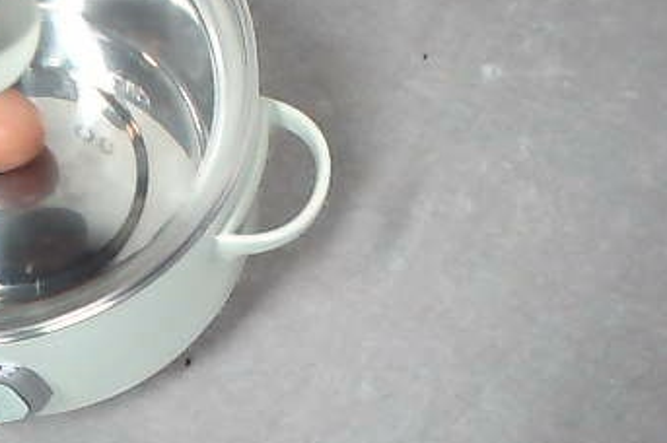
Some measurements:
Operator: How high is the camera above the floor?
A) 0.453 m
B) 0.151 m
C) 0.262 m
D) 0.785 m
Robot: A
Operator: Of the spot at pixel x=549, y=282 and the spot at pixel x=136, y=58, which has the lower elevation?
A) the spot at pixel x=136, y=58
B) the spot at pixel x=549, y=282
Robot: B
